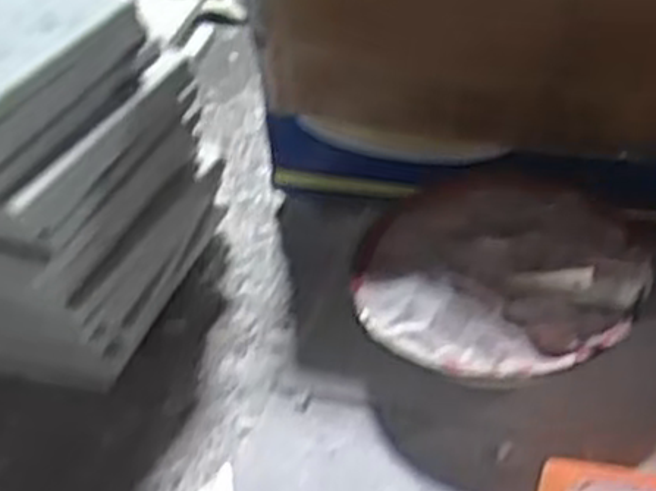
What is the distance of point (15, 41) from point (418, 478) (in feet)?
0.986

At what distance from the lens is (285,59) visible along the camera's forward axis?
2.208 ft

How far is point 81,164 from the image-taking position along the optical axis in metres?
0.573

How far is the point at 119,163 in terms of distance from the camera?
597 millimetres

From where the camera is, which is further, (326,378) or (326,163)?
(326,163)

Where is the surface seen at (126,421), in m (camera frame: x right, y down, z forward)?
(-0.112, 0.100, 0.634)

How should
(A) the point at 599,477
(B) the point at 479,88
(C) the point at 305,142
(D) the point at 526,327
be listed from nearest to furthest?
(A) the point at 599,477 < (D) the point at 526,327 < (B) the point at 479,88 < (C) the point at 305,142

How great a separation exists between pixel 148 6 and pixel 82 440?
0.435 m

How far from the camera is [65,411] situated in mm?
639

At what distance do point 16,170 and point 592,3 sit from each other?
306 mm

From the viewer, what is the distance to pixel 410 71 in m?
0.651

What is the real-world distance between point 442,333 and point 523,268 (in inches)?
2.42

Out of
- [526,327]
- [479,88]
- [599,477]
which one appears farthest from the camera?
[479,88]

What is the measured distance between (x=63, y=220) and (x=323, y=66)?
190mm

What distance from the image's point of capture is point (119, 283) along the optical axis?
625 millimetres

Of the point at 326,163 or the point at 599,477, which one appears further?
the point at 326,163

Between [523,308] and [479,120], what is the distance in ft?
0.440

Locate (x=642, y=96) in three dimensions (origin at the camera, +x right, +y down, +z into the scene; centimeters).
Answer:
(18.2, -8.8, 61.1)

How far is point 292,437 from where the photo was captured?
0.593 m

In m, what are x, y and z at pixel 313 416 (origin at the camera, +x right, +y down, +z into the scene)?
(-0.008, 0.095, 0.599)

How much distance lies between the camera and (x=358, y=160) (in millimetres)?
712

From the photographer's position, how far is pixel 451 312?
57.8 centimetres

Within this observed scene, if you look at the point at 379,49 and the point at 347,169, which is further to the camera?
the point at 347,169
